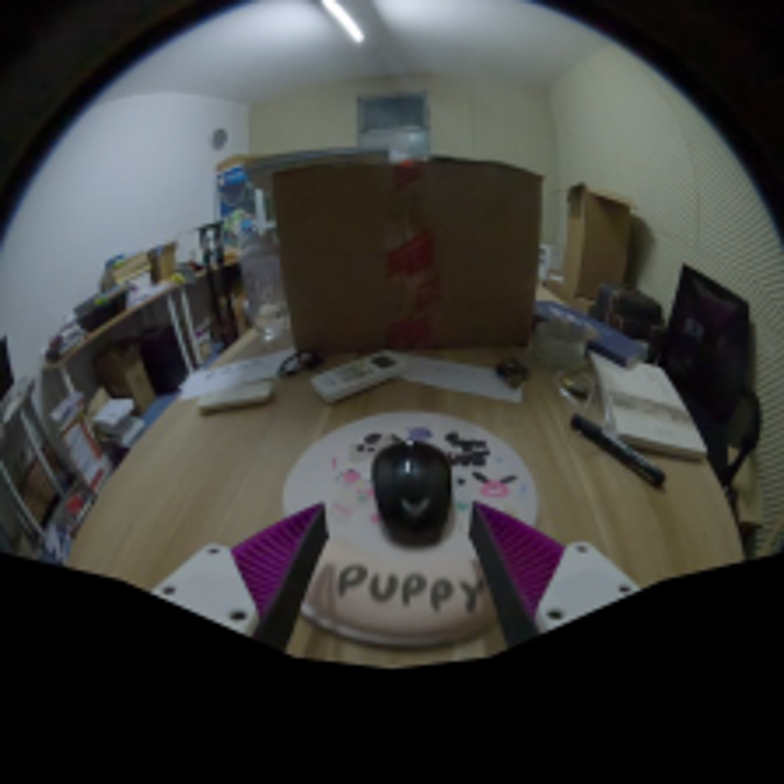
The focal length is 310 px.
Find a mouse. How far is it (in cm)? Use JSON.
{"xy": [411, 481], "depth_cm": 22.7}
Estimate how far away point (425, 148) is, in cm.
276.0
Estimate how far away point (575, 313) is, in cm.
62.6
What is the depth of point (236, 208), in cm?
265.8
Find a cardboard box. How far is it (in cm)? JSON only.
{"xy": [439, 250], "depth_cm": 42.1}
